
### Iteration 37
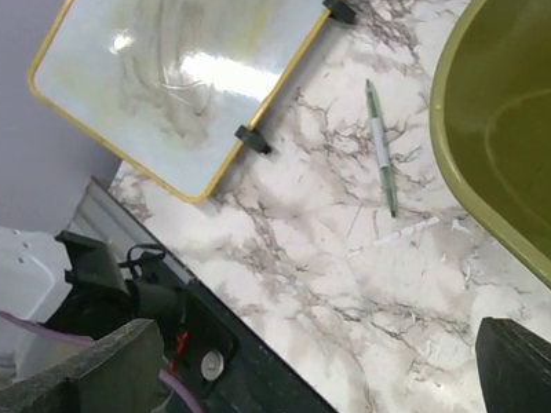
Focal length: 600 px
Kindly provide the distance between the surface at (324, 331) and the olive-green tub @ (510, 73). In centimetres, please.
27.4 cm
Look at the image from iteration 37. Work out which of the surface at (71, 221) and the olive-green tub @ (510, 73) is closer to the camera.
the olive-green tub @ (510, 73)
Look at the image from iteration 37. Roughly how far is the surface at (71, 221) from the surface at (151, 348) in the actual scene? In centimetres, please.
75.0 cm

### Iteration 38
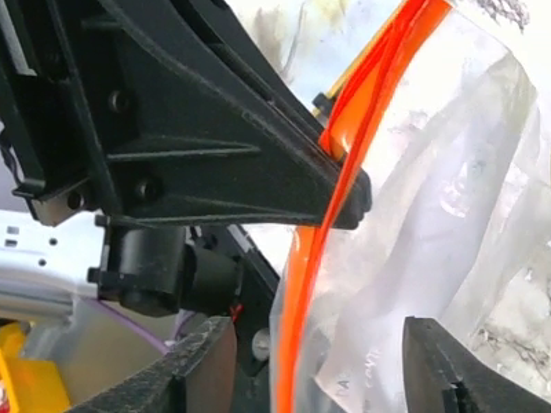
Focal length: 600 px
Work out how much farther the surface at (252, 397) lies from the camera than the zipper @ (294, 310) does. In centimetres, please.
34.8 cm
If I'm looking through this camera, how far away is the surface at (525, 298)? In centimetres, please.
37.9 cm
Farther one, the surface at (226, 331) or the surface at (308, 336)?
the surface at (308, 336)

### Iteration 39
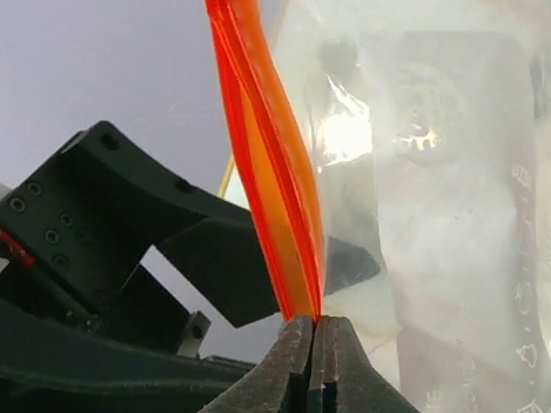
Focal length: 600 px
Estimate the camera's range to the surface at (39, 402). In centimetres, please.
16.6 cm
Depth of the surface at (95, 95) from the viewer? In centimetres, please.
65.8 cm

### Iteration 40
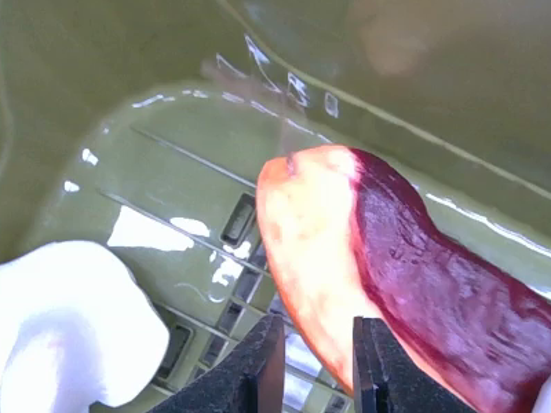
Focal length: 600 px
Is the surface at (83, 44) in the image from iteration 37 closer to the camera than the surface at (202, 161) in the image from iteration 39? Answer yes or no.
yes
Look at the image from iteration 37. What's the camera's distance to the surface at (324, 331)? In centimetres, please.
49.7 cm
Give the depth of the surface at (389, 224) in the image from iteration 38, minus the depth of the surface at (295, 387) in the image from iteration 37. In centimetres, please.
-30.1 cm
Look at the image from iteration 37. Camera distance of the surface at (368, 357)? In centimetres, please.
46.0 cm
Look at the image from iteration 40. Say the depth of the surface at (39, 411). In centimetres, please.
21.5 cm
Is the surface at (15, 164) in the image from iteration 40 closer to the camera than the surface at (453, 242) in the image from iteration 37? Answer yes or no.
yes
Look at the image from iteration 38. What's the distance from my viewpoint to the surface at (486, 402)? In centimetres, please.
8.4 cm
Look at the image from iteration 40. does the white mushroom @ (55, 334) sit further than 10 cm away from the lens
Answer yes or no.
yes
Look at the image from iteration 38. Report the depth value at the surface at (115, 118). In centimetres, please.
19.3 cm
